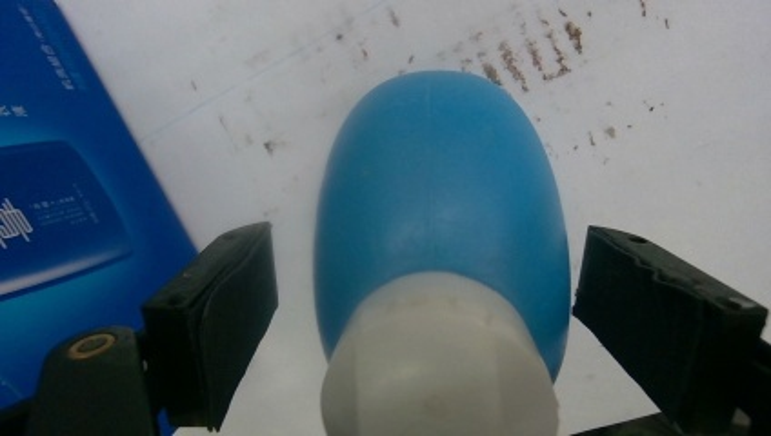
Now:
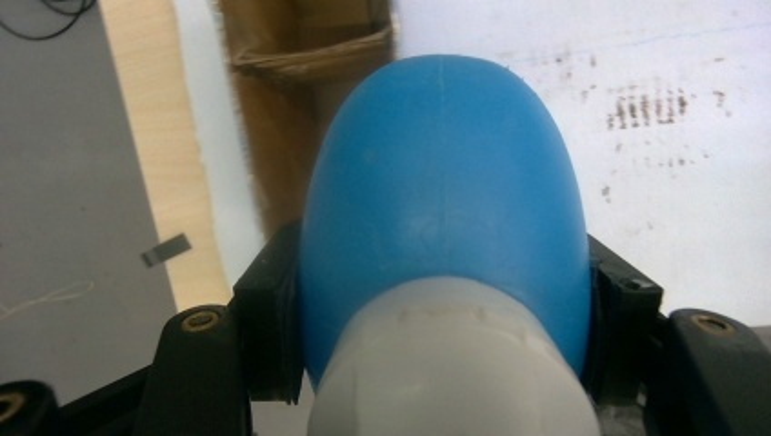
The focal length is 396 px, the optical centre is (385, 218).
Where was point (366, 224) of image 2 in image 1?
moved
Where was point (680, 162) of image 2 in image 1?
[609, 133]
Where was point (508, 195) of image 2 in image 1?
moved
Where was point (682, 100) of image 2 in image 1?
[572, 28]
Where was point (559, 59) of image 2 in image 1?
[339, 34]
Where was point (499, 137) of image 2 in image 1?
moved
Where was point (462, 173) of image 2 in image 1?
moved
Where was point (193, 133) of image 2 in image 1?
out of view
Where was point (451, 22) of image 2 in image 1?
[163, 40]
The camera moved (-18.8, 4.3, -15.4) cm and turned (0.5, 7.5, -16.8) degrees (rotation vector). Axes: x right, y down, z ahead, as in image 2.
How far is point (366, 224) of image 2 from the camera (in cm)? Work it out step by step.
Match in image 1: it moved, so can't triangulate
Depth by eye ≈ 7.4 cm
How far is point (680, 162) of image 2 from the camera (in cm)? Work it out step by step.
Match in image 1: (609, 133)
Lens distortion: small
Without the rotation = (609, 133) rotated by (-0.5, -7.5, 16.8) degrees = (558, 199)
Parallax in x = 558 − 680 = -122 px
Pixels from centre = 558 − 385 = 173 px
Depth = (focal length × move right − pixels from centre × move ahead) ÷ parallax = (396 × (-18.8) − 173 × (-15.4)) ÷ (-122) = (-7444.8 − (-2664.2)) ÷ (-122) = -4780.6 ÷ (-122) = 39.2 cm
